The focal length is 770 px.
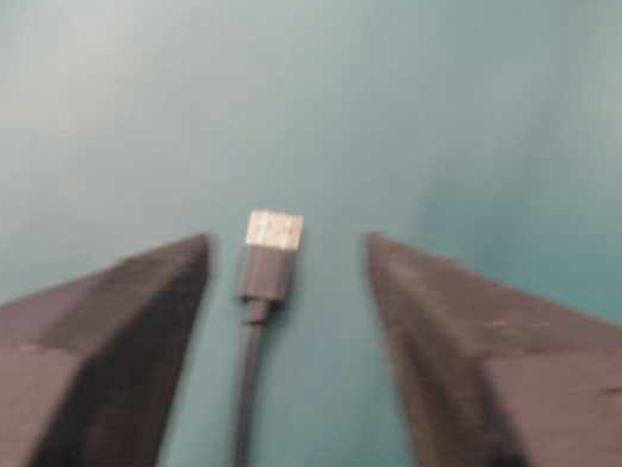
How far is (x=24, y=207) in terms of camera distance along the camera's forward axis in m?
0.238

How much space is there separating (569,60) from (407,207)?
0.095m

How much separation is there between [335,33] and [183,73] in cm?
5.9

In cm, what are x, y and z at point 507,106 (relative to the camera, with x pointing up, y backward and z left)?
(4.5, -27.3, -7.0)

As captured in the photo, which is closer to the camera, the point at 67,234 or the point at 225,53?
the point at 67,234

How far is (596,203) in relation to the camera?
0.833 ft

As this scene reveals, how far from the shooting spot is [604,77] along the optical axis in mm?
284

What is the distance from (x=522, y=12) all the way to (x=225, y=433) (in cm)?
19.9

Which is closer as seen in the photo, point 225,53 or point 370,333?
point 370,333

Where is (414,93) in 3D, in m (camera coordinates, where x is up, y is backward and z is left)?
(0.049, -0.274, -0.037)

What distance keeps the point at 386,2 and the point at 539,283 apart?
0.421ft

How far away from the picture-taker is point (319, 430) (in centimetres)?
20.6

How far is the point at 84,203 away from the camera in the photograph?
239 millimetres

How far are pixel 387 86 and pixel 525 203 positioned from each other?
0.212 feet

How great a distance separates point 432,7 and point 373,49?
0.112 ft

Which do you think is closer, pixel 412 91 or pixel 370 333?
pixel 370 333

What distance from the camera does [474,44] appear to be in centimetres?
29.0

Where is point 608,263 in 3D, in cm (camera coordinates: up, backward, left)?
(-0.9, -24.2, -9.3)

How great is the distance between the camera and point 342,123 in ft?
0.864

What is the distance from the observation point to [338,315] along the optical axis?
22.4 cm

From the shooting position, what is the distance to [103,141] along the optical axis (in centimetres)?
25.3
